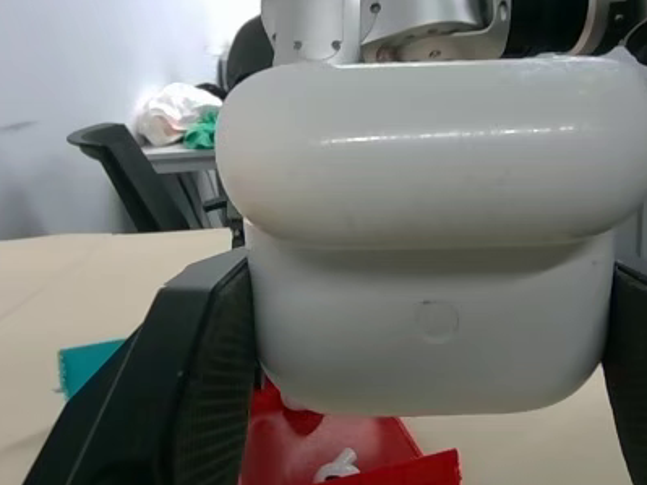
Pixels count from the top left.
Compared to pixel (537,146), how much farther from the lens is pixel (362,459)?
21.5 centimetres
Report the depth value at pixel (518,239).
7.6 centimetres
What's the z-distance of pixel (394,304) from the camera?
8.3 centimetres
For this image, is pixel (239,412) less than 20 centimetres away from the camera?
yep
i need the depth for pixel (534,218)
7.4 centimetres
